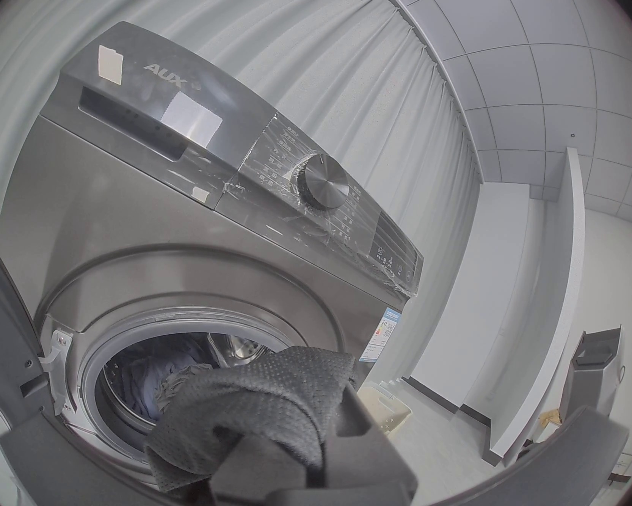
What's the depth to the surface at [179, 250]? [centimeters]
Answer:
Somewhere near 15.3 centimeters.
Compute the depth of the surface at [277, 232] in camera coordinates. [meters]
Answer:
Estimated at 0.194 meters.
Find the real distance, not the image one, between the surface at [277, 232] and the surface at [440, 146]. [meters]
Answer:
About 1.861 meters.
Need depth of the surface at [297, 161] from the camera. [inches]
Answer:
The depth is 7.6 inches.
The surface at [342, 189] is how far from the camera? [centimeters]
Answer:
It's roughly 21.2 centimeters from the lens.
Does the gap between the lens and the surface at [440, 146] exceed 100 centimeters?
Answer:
yep
